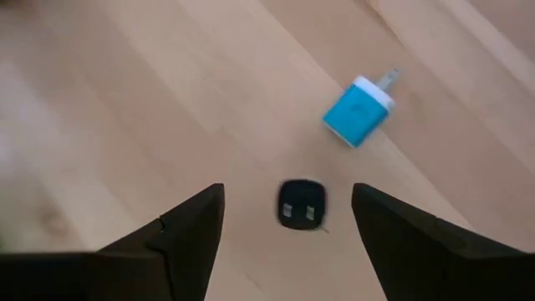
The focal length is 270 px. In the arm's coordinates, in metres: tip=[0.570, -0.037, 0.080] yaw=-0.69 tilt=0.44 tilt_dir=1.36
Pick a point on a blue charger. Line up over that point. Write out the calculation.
Blue charger: at (357, 111)
Where the gripper would land: (302, 183)
Gap right in the image ≈ 0.032 m
Gap up in the image ≈ 0.042 m
Image right, in the arm's axes = (cos(yaw), sin(yaw)) = (cos(-0.69), sin(-0.69)) = (0.771, -0.637)
Image up, in the arm's axes = (-sin(yaw), cos(yaw)) = (0.637, 0.771)
Move = gap right × image right + gap up × image up = 0.032 × (0.771, -0.637) + 0.042 × (0.637, 0.771) = (0.051, 0.012) m
New position = tip + move = (0.570, -0.037) + (0.051, 0.012) = (0.621, -0.025) m
Length of the move = √(0.051² + 0.012²) = 0.052 m
Already lined up (within 0.02 m)? 0.052 ≥ 0.02, so no
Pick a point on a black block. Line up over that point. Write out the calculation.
Black block: at (301, 204)
Where the gripper would land: (302, 183)
Gap right in the image ≈ 0.000 m
Gap up in the image ≈ -0.011 m
Image right, in the arm's axes = (cos(yaw), sin(yaw)) = (cos(-0.69), sin(-0.69)) = (0.771, -0.637)
Image up, in the arm's axes = (-sin(yaw), cos(yaw)) = (0.637, 0.771)
Move = gap right × image right + gap up × image up = 0.000 × (0.771, -0.637) + (-0.011) × (0.637, 0.771) = (-0.007, -0.008) m
New position = tip + move = (0.570, -0.037) + (-0.007, -0.008) = (0.563, -0.045) m
Length of the move = √((-0.007)² + (-0.008)²) = 0.011 m
Already lined up (within 0.02 m)? 0.011 < 0.02, so yes
